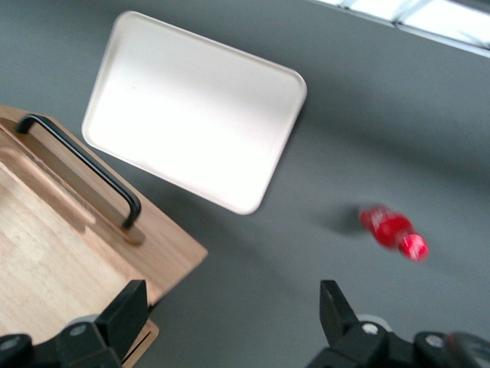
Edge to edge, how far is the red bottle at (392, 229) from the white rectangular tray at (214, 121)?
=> 16.6 centimetres
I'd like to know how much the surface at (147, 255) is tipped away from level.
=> 88 degrees
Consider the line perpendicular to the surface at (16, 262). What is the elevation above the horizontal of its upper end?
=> 89 degrees
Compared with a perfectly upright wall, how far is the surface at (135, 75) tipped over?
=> 90 degrees
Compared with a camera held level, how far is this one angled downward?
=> 80 degrees
